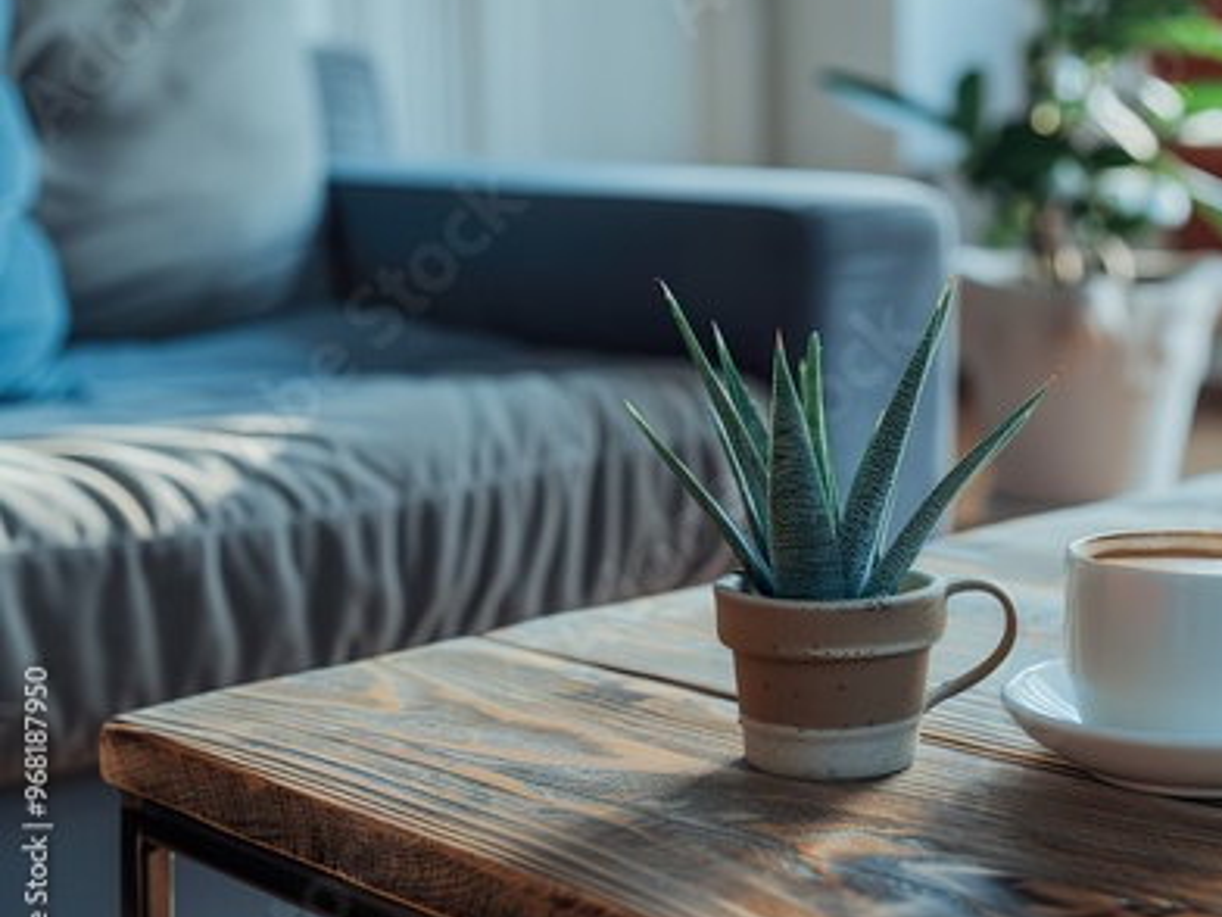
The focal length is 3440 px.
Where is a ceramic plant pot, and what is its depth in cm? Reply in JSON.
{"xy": [843, 675], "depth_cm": 124.7}
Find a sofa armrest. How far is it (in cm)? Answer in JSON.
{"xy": [674, 238], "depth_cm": 254.0}
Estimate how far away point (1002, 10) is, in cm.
444.7
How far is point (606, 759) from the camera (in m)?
1.283
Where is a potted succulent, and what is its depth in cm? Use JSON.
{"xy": [830, 566], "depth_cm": 125.9}
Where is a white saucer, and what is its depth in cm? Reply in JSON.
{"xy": [1198, 756], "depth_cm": 121.7}
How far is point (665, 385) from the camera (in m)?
2.362
